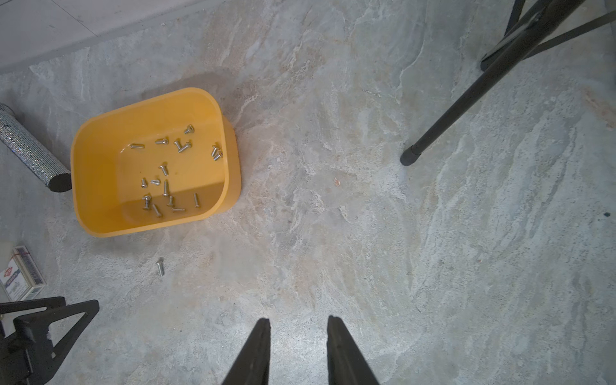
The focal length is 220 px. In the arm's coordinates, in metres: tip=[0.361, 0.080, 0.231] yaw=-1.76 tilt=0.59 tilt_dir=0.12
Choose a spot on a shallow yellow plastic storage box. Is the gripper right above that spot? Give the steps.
Shallow yellow plastic storage box: pixel (110, 167)
Going straight down, the gripper lands at: (330, 257)
Offset right in the picture ≈ -0.368 m
Offset up in the picture ≈ 0.132 m
Picture right, in the arm's axes = (cos(yaw), sin(yaw)) = (cos(-1.76), sin(-1.76)) = (-0.188, -0.982)
Picture up, in the arm's axes = (-sin(yaw), cos(yaw)) = (0.982, -0.188)
Move = offset right * picture right + offset up * picture up = -0.368 * (-0.188, -0.982) + 0.132 * (0.982, -0.188) = (0.199, 0.337) m
New position = tip + move = (0.361, 0.080) + (0.199, 0.337) = (0.560, 0.417) m
Distance to move = sqrt(0.199^2 + 0.337^2) = 0.391 m
Lined up (within 0.02 m)? 0.391 >= 0.02, so no
